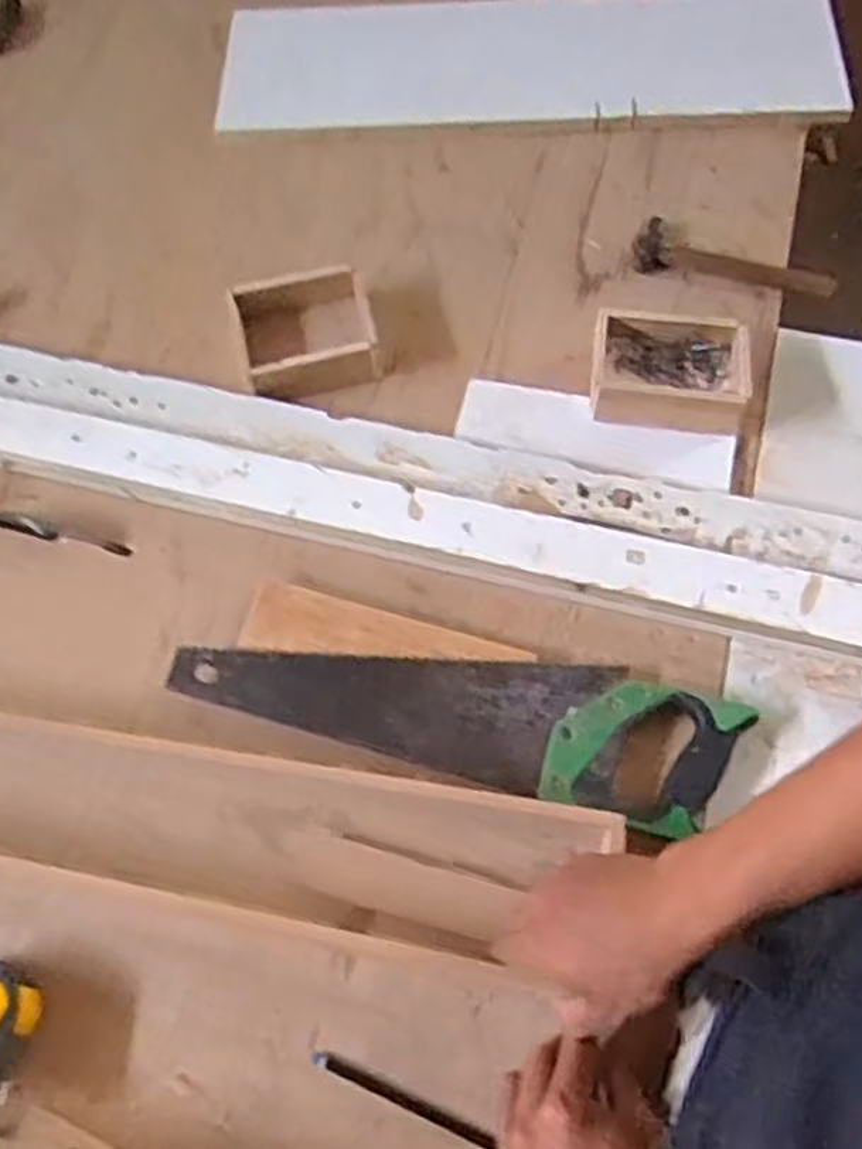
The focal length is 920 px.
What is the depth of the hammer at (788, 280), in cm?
87.2
